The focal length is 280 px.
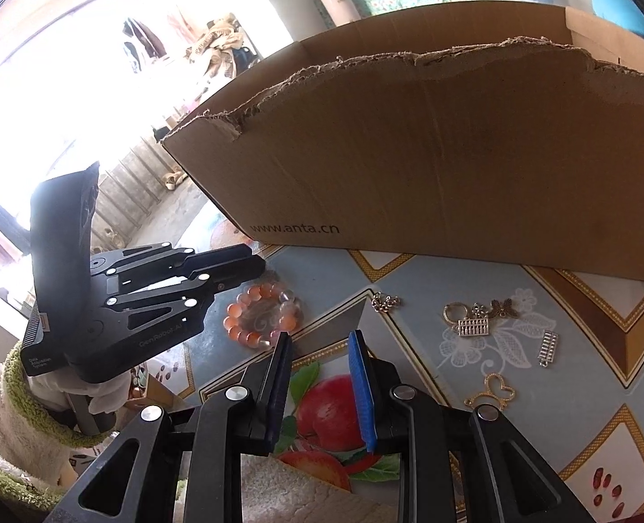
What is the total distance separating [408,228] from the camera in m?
0.130

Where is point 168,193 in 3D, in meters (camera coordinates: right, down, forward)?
(-1.258, -0.571, 1.995)

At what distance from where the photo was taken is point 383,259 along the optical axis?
153 millimetres

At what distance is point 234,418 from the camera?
2.66 inches

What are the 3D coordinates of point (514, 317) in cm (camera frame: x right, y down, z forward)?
(8.7, 2.4, 10.2)

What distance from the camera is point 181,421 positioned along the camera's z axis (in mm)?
69

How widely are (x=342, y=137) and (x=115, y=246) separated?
2.364 metres

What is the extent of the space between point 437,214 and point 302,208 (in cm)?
7.2

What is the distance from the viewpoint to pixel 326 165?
0.116 metres

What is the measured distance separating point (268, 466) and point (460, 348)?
10.5 cm

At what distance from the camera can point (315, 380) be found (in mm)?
127

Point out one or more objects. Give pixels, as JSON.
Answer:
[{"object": "large bright window", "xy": [20, 68]}]

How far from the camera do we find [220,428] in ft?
0.196

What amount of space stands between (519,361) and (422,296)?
58mm

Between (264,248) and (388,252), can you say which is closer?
(388,252)

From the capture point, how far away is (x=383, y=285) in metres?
0.144

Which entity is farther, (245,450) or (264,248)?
(264,248)

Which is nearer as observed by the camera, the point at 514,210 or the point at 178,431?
the point at 178,431
